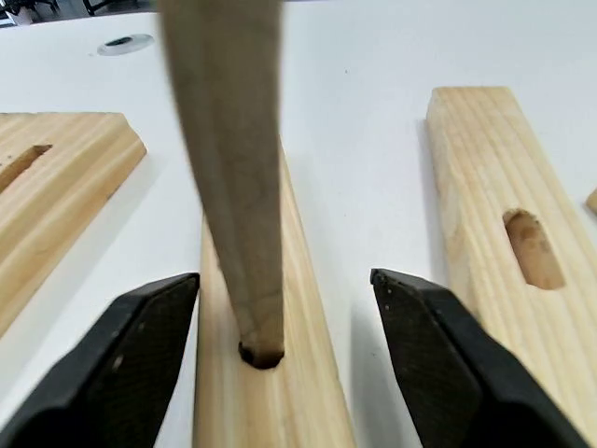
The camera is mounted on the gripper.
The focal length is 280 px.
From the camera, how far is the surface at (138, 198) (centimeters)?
17.1

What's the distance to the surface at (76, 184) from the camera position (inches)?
6.0

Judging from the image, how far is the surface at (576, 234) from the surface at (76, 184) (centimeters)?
23.3

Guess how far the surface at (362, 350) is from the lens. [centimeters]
10.8

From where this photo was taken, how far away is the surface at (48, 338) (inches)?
4.7

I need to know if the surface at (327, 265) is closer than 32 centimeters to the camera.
Yes

